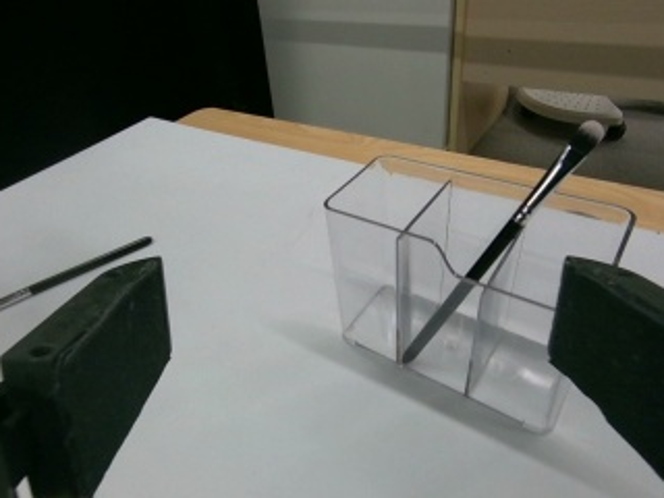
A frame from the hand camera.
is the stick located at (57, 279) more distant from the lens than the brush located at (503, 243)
yes
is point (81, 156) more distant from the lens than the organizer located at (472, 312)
yes
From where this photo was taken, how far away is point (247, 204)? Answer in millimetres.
approx. 422 mm
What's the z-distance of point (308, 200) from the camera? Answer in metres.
approx. 0.418 m
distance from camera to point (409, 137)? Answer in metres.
approx. 1.597 m
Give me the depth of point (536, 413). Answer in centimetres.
approx. 22.1 cm
